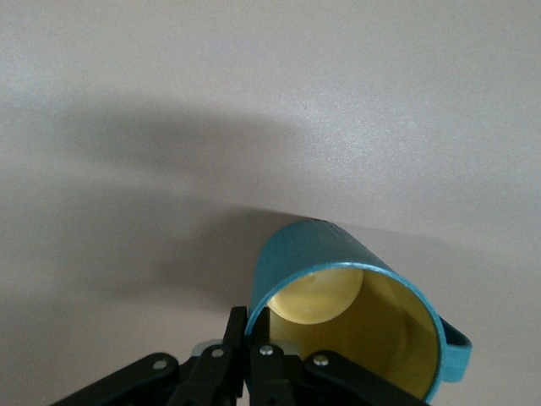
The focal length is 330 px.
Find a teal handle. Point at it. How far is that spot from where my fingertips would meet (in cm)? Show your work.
Where the fingertips would meet: at (251, 323), depth ≈ 16.4 cm
Teal handle: at (457, 353), depth ≈ 14.6 cm
Forward = object depth − fingertip depth = 14.6 − 16.4 = -1.8 cm
Right of the fingertips ≈ 9.4 cm
Down from the fingertips ≈ 0.7 cm
Straight-line distance = √(forward² + right² + down²) = √((-1.8)² + 9.4² + 0.7²) = 9.6 cm
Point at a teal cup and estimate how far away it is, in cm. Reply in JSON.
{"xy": [333, 298], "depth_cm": 21.6}
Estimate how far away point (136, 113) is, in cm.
20.3
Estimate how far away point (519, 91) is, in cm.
20.2
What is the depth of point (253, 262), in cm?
22.4
